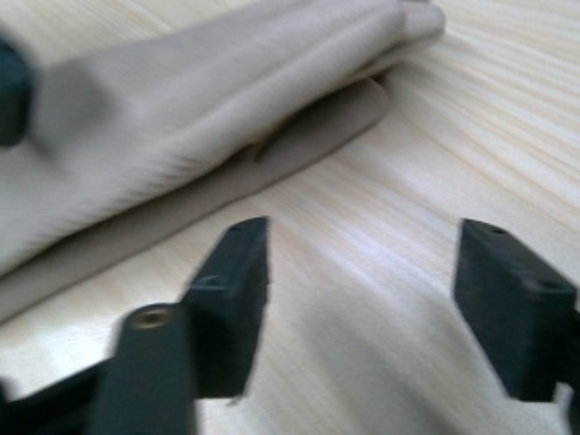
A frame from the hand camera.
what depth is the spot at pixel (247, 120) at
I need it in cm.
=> 13.6
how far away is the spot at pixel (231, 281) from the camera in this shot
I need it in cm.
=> 6.9
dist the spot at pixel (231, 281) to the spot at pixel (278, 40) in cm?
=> 10.5
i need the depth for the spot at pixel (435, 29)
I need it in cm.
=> 16.1
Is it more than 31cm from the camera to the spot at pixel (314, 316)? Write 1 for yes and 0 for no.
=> 0
